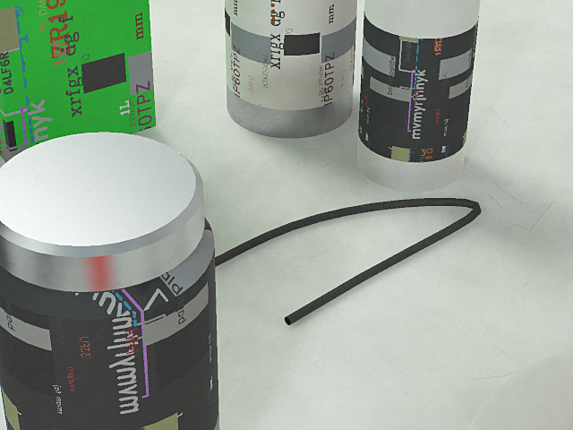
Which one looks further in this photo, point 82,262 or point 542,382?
point 542,382

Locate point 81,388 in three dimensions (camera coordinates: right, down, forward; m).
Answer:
(-0.055, 0.046, 0.342)

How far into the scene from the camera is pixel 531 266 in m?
0.508

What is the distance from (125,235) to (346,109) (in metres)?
0.284

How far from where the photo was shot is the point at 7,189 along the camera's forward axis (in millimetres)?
341

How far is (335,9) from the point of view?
0.557 metres

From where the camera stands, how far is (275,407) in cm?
44.1

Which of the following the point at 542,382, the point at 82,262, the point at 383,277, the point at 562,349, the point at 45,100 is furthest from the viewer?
the point at 45,100

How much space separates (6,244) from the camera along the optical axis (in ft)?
1.074

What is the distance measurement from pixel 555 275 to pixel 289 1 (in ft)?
0.528

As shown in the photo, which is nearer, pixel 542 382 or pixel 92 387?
pixel 92 387

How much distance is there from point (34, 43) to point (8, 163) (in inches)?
7.65

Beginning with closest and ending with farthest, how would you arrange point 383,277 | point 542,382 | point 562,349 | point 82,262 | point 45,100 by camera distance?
point 82,262
point 542,382
point 562,349
point 383,277
point 45,100

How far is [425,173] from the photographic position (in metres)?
0.546

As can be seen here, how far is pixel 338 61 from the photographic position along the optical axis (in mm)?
574

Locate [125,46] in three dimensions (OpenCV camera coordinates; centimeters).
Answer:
(-7.0, -7.4, 56.2)

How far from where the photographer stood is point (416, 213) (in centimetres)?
53.8

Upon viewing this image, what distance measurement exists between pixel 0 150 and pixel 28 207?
241mm

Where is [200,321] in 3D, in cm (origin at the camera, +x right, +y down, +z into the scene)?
(-2.3, 2.9, 35.2)

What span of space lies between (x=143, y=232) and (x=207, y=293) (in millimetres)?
34

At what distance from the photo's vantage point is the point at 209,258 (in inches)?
13.78

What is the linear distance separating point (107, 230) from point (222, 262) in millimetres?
182

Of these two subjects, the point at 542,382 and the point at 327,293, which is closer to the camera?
the point at 542,382
